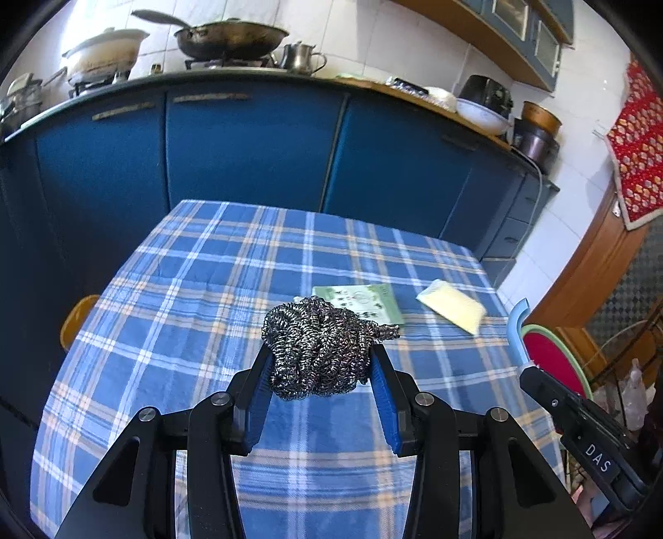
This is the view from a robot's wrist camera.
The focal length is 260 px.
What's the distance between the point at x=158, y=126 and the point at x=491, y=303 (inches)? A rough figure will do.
The distance is about 27 in.

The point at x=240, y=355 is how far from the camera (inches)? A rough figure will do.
About 9 in.

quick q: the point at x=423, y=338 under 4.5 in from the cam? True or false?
false

